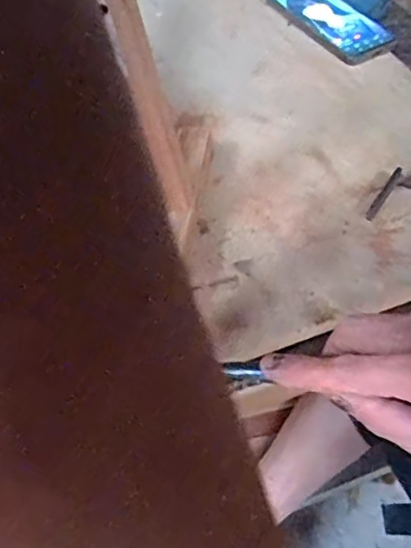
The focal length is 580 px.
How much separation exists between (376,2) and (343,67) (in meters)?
0.138

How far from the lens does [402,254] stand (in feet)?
1.561

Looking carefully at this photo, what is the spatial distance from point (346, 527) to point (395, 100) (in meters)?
0.769

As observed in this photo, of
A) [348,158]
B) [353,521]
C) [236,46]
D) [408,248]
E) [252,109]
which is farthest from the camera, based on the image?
[353,521]

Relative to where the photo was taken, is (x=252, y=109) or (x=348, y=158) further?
(x=252, y=109)

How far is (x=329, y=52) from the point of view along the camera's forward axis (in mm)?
651

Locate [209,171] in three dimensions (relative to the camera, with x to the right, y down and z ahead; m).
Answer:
(0.005, -0.095, 0.531)

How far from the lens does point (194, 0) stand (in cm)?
72.0

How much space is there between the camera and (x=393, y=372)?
0.281 m

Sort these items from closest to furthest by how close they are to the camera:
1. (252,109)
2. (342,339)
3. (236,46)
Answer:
1. (342,339)
2. (252,109)
3. (236,46)

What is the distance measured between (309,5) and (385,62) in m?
0.130

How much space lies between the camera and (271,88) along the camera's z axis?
1.974 ft

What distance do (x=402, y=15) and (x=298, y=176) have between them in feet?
1.135

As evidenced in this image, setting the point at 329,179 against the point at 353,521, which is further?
the point at 353,521

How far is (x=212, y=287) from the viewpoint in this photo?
0.454 metres

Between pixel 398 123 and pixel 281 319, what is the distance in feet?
0.864

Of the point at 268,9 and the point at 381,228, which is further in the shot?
the point at 268,9

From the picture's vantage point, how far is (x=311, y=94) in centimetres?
58.5

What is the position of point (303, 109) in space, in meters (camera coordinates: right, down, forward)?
(0.100, -0.166, 0.575)

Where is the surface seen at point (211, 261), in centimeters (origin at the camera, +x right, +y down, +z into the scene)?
(0.6, -1.0, 46.7)

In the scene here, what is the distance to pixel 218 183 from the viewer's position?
52.3 cm

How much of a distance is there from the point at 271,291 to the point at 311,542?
0.739 m

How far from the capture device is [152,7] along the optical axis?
2.303 feet
